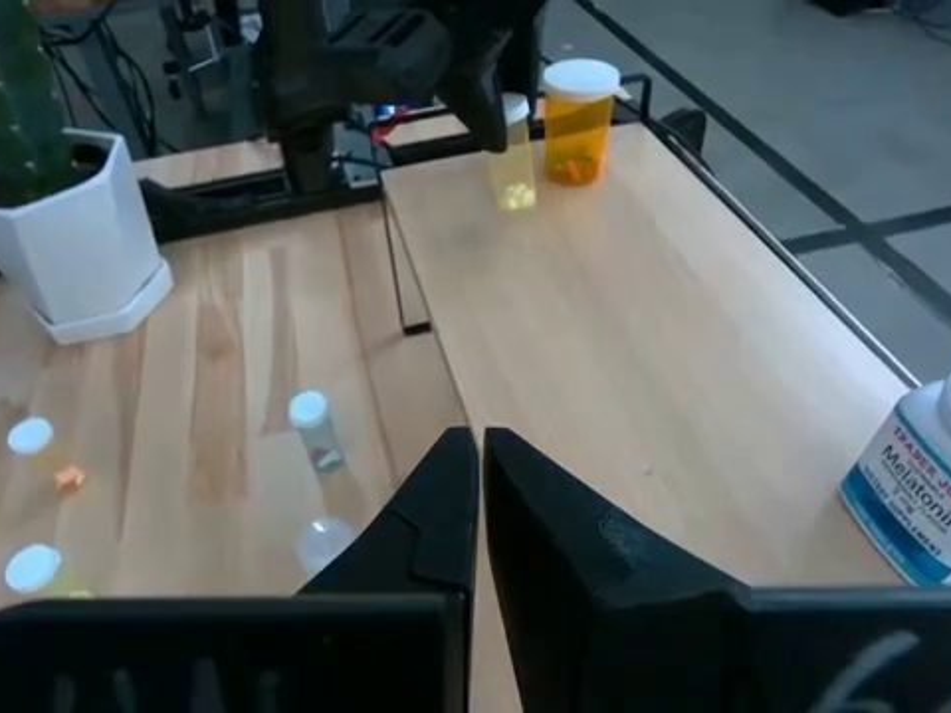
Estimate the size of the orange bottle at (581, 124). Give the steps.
True size ≈ 7.6 cm
Endpoints: (581, 58), (581, 185)
Size in pixels = 185 - 58 = 127 px
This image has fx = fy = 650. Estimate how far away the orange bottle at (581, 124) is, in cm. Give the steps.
Distance from the camera = focal length * true size / size in pixels = 650 * 7.6 / 127 = 38.9 cm
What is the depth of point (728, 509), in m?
0.255
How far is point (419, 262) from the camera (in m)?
0.378
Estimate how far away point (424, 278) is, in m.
0.367
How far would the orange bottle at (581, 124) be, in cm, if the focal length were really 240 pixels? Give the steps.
Distance from the camera = focal length * true size / size in pixels = 240 * 7.6 / 127 = 14.4 cm
